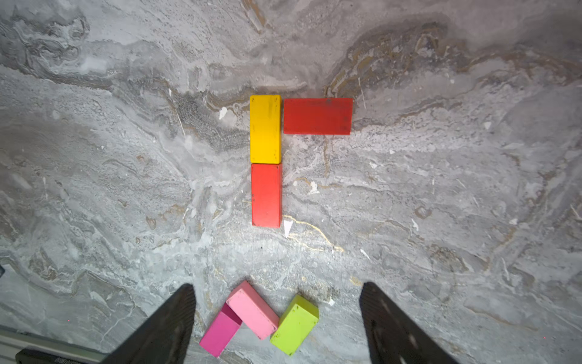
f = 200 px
Input: how far should the hand go to the side and up or down to be in front of the yellow brick at (265, 129)
Give it in millimeters. Just the number. Positive means right and up.
Output: (-15, 41)
